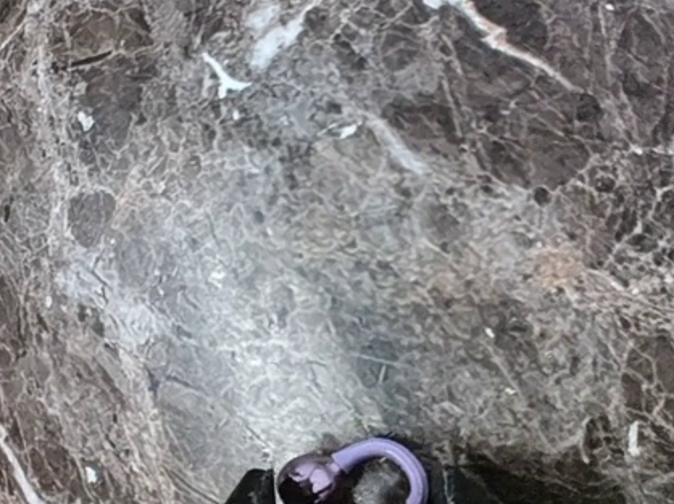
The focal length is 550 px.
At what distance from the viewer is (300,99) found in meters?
0.12

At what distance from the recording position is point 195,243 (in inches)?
4.88

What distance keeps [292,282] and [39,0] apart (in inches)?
5.58

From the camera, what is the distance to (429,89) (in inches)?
4.37

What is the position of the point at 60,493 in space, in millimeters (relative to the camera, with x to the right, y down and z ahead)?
(-75, 67, 128)

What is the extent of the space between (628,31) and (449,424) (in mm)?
88

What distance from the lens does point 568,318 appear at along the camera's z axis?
96 mm

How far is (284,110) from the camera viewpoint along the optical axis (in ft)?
0.40

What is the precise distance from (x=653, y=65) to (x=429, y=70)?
48 millimetres

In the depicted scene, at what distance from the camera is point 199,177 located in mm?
126

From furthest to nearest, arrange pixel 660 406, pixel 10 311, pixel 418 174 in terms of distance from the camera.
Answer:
pixel 10 311 → pixel 418 174 → pixel 660 406

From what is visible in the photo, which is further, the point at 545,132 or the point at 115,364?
the point at 115,364

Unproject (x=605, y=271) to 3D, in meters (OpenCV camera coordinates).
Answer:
(0.050, 0.004, 0.095)

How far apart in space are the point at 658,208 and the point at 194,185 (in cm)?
10.1

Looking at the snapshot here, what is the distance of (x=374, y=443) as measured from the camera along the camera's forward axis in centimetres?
10.3

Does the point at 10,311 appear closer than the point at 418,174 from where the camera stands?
No

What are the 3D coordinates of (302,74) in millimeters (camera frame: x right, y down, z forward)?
(-8, -40, 121)

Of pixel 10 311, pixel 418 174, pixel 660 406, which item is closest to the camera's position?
pixel 660 406

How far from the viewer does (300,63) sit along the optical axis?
12.2 cm

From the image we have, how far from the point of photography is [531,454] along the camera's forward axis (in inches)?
3.73

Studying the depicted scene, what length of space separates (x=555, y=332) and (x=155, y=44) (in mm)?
122

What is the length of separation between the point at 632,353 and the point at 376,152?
65 mm

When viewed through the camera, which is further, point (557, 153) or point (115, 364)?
point (115, 364)
